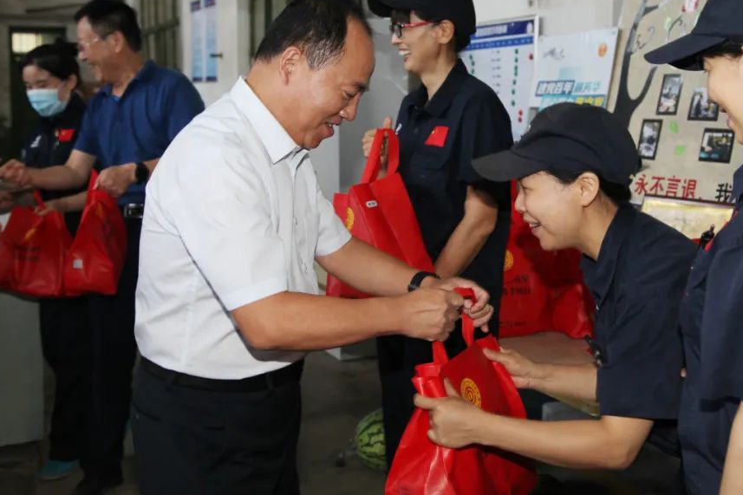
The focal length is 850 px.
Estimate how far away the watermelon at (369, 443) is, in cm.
326.0
